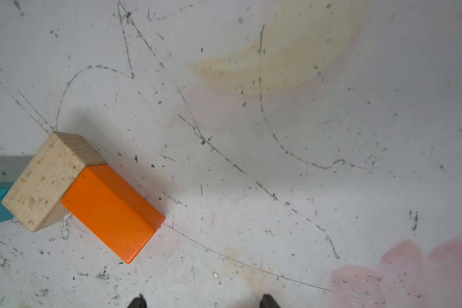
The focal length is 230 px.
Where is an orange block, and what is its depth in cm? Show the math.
Position in the image: (102, 200)
Endpoints: (77, 177), (147, 241)
Size in pixels = sqrt((147 - 77)**2 + (241 - 177)**2) = 95 px
Physical size ~ 5.9 cm
Distance from the camera = focal length * physical size / size in pixels = 230 * 5.9 / 95 = 14.3 cm
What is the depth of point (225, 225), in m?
0.173
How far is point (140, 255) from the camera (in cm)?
18.0
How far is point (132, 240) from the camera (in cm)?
14.8
